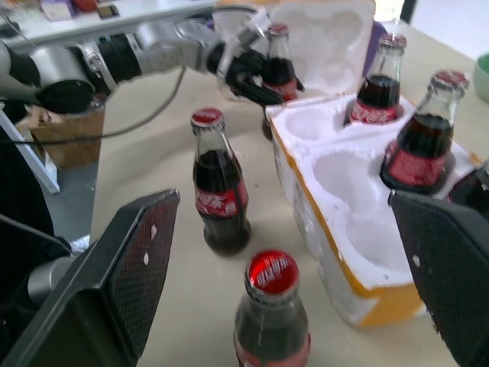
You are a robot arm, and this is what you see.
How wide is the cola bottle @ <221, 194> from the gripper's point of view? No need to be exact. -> 0.05 m
